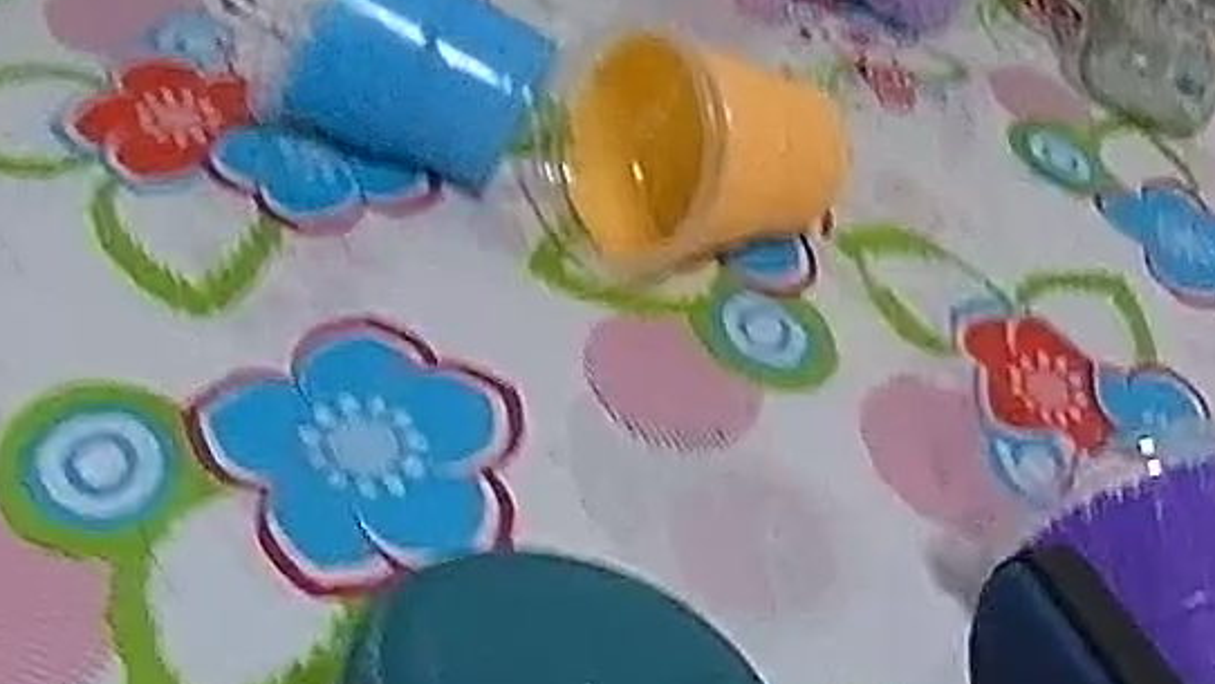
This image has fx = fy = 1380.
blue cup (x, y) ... column 409, row 52
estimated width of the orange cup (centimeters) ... 9.3
